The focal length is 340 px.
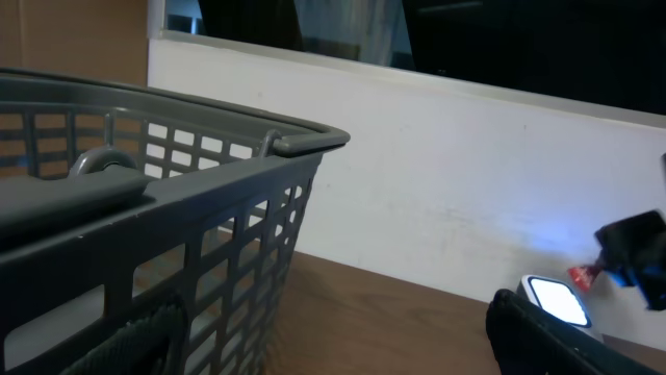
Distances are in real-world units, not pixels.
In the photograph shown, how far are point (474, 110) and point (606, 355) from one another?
1.810 ft

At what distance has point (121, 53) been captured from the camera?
58.3cm

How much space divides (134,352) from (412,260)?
1.976 ft

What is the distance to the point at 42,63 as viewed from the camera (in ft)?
1.534

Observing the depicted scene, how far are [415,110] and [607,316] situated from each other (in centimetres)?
48.9

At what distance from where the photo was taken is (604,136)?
52.6 centimetres

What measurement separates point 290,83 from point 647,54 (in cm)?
57.7

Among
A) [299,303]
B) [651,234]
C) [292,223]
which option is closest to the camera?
[292,223]

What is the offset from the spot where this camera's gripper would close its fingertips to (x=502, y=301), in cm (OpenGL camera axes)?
(4.5, 0.4, 0.7)

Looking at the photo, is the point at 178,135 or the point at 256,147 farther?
the point at 178,135

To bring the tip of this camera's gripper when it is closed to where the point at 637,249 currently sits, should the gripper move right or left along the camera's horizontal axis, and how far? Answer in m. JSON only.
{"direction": "right", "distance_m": 0.340}

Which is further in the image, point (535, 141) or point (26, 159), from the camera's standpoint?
point (535, 141)

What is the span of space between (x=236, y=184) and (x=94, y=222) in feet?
0.184

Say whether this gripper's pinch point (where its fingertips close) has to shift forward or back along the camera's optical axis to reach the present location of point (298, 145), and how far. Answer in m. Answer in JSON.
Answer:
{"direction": "forward", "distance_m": 0.083}

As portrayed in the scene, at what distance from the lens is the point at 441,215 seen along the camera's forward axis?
0.606m

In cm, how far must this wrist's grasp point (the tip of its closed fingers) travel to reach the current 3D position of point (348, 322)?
42.9

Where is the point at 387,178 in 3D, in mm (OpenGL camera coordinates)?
(94, 16, -613)

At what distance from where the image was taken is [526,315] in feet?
0.255

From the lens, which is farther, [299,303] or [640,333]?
[640,333]

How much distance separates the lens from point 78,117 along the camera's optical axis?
1.107ft

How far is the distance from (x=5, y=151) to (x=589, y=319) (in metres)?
0.718

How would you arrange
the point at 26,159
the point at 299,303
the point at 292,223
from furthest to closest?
the point at 299,303 → the point at 26,159 → the point at 292,223

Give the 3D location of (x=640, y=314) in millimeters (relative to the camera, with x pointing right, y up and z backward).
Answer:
(519, -215, -571)

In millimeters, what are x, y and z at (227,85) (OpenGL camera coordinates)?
(-204, 192, -637)

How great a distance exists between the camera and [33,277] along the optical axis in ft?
0.191

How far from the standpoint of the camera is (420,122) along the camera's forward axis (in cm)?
57.9

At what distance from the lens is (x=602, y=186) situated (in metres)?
0.541
